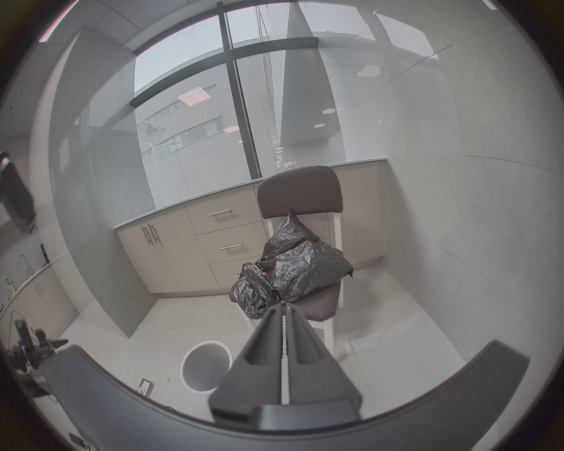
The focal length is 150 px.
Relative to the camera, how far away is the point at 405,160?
60.1 cm

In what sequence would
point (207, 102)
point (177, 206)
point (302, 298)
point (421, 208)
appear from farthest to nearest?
point (207, 102)
point (177, 206)
point (421, 208)
point (302, 298)

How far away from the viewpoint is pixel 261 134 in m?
1.147

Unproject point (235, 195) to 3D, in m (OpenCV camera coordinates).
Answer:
(-0.255, -0.166, 0.822)

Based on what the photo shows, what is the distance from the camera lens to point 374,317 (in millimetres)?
682

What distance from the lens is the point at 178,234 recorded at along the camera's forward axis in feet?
2.927

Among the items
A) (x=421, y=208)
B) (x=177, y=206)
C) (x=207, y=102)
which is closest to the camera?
(x=421, y=208)

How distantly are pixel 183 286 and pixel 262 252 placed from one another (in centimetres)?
75.2

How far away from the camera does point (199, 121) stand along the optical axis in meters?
1.068

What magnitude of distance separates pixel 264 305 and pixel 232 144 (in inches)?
49.54

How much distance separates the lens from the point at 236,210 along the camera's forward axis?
85.1cm

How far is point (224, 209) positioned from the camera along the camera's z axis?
0.846 meters

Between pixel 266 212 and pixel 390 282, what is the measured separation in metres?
0.946

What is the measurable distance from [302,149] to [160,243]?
1.338 m

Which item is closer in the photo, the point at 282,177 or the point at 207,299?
the point at 282,177

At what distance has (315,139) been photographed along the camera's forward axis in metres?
1.199

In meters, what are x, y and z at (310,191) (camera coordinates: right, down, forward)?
(0.120, -0.141, 0.621)

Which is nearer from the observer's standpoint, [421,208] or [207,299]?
[421,208]

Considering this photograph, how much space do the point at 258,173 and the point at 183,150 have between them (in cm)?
75.7

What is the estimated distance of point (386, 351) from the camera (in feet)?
1.622

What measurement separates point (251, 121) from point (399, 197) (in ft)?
4.006

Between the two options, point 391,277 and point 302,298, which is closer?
point 302,298

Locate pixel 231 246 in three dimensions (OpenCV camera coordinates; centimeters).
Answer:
(-31.4, 12.8, 92.8)
